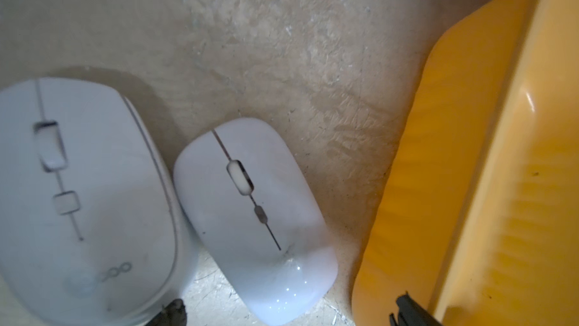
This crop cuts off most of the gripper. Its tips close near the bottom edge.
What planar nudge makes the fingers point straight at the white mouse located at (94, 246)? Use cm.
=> Approximately 7.2 cm to the left and 3.6 cm up.
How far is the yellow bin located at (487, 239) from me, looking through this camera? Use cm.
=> Its depth is about 20.5 cm.
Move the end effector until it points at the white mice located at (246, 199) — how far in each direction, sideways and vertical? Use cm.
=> Move the gripper 2.2 cm to the left and 4.1 cm up.
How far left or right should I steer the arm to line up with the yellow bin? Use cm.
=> 18.2 cm to the right to line up with the yellow bin.
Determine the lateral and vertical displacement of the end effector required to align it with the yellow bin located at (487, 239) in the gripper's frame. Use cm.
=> Aligning the claw with the yellow bin located at (487, 239) in gripper coordinates takes 18.2 cm to the right and 4.5 cm down.
